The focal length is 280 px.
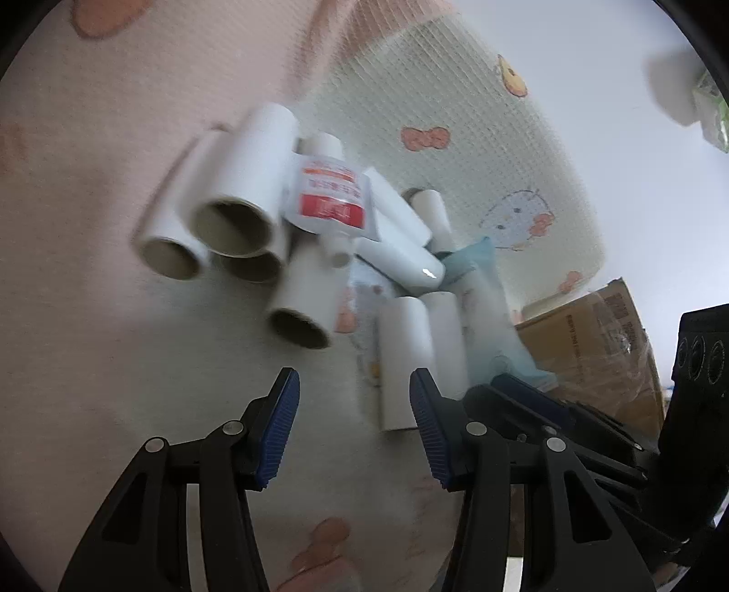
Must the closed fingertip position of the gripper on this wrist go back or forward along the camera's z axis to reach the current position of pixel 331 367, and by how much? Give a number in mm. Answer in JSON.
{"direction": "forward", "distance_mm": 58}

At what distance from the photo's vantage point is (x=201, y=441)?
70 millimetres

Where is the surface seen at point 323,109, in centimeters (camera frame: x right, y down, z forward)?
(-4.2, -22.1, 26.4)

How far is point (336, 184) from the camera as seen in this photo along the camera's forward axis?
0.610 feet

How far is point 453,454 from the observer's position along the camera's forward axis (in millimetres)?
69

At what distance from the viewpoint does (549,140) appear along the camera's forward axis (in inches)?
10.28

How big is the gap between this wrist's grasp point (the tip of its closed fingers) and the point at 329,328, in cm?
4.4

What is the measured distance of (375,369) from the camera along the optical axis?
0.21 metres

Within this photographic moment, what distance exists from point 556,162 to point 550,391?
0.30 m

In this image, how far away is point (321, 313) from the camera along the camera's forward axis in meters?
0.16

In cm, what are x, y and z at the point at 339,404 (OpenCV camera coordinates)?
(-1.4, 6.8, 18.0)

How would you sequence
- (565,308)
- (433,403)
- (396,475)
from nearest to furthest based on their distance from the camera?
1. (433,403)
2. (396,475)
3. (565,308)

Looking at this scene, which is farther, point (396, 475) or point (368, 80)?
point (368, 80)

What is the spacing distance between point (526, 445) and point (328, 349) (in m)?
0.15

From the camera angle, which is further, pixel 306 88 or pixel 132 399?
pixel 306 88

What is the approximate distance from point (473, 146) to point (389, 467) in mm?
358

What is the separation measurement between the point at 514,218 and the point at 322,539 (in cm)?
44.6

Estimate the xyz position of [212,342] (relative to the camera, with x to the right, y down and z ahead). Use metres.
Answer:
(-0.082, 0.022, 0.140)

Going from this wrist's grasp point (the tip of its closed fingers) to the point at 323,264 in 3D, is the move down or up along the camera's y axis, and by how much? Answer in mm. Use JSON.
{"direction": "up", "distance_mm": 59}

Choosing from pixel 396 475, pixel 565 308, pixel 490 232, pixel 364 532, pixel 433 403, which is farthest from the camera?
pixel 490 232

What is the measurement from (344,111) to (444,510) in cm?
42.3

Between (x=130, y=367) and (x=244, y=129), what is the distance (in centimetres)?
14.2

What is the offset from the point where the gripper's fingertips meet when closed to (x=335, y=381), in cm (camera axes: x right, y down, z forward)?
(-1.7, 1.9, 5.5)

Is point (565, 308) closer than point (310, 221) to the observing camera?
No

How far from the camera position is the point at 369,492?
0.16 m

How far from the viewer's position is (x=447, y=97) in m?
0.25

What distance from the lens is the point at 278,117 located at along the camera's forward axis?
137 millimetres
